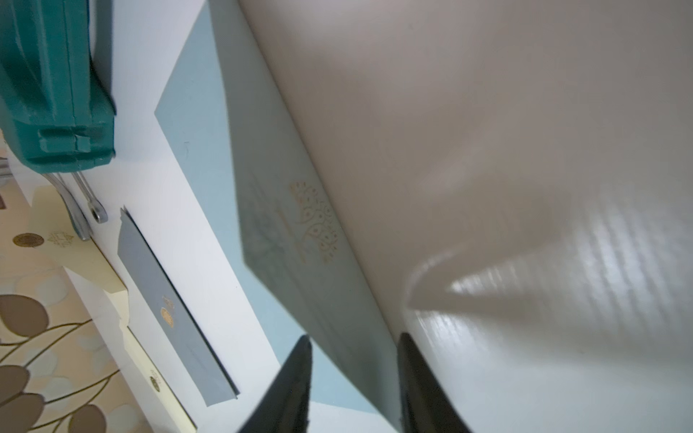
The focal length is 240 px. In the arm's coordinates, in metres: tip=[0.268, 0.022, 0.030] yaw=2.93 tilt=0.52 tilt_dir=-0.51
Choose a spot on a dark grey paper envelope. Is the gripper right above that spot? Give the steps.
Dark grey paper envelope: at (210, 377)
Going straight down, the gripper lands at: (362, 335)
Offset right in the image ≈ -0.202 m
Offset up in the image ≈ -0.172 m
Image right, in the arm's axes = (cos(yaw), sin(yaw)) = (cos(2.93), sin(2.93)) = (-0.978, 0.210)
Image up, in the arm's axes = (-sin(yaw), cos(yaw)) = (-0.210, -0.978)
Move = offset right * image right + offset up * image up = -0.202 * (-0.978, 0.210) + (-0.172) * (-0.210, -0.978) = (0.234, 0.126) m
Goal = tip + move = (0.268, 0.022) + (0.234, 0.126) = (0.502, 0.148) m
Distance to move = sqrt(0.234^2 + 0.126^2) = 0.266 m
Lined up (within 0.02 m)? 0.266 >= 0.02, so no
